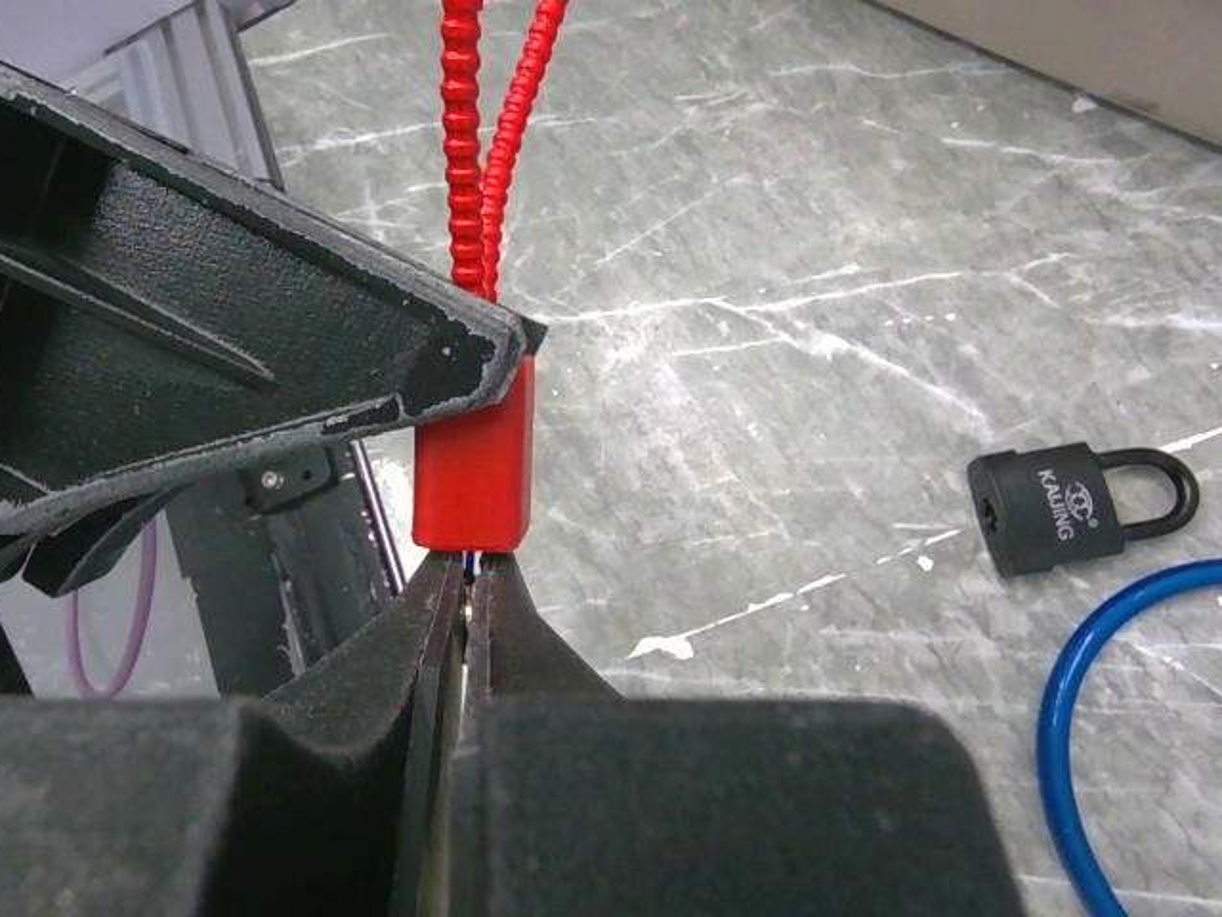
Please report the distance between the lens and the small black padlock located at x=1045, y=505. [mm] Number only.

369

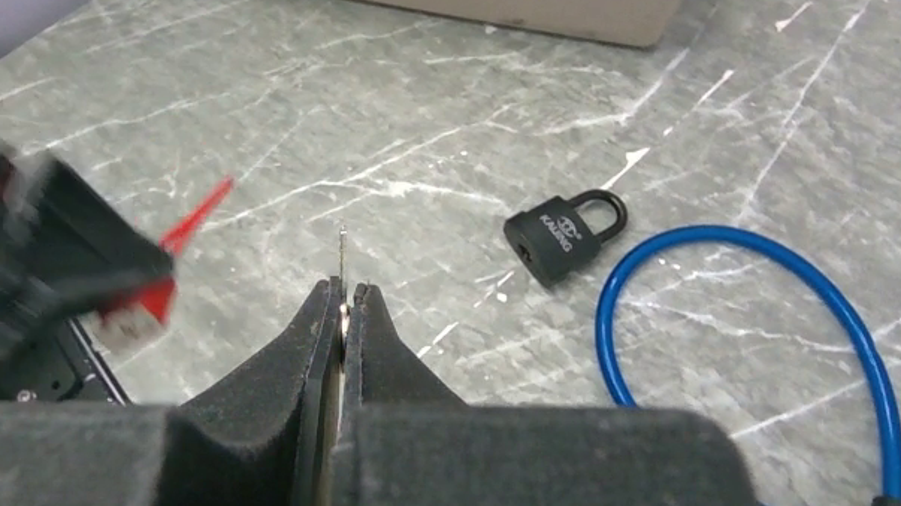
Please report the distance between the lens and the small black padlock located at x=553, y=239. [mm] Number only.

467

